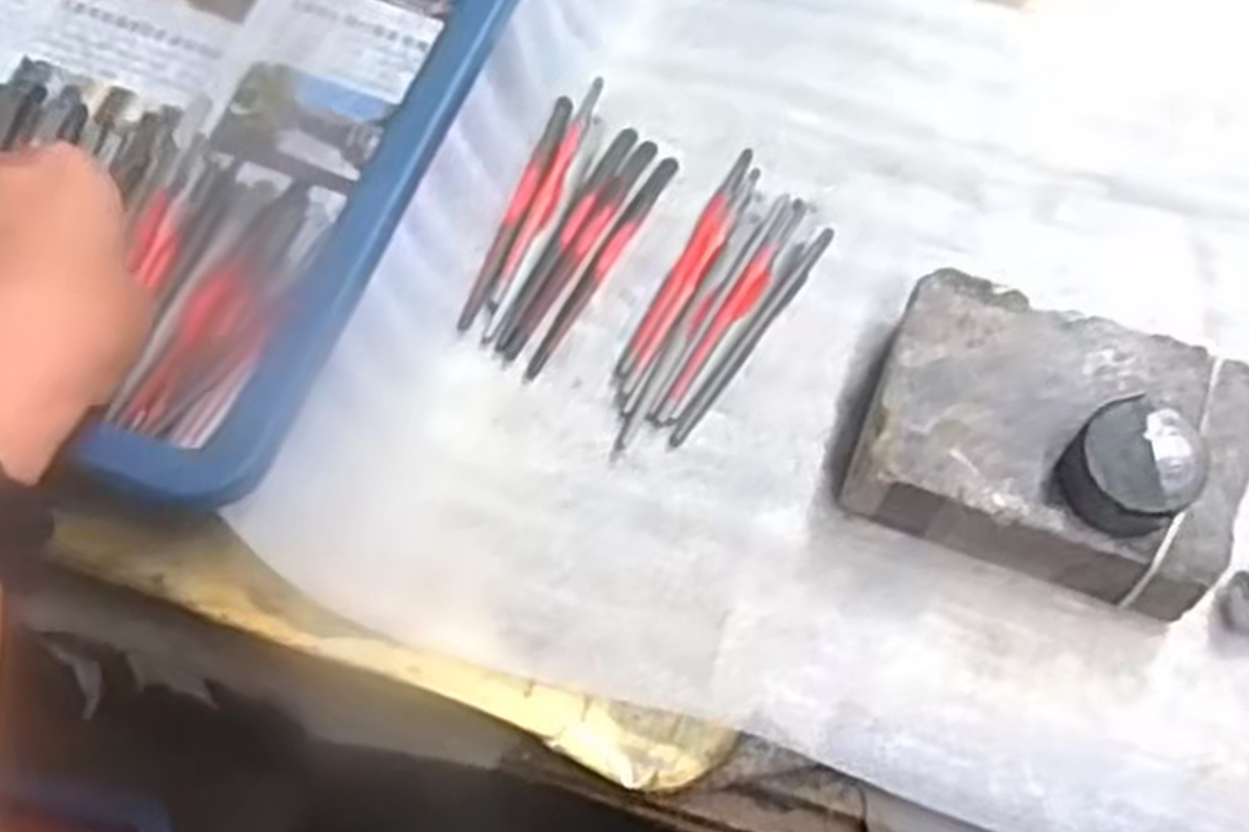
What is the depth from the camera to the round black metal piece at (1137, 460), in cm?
39.6
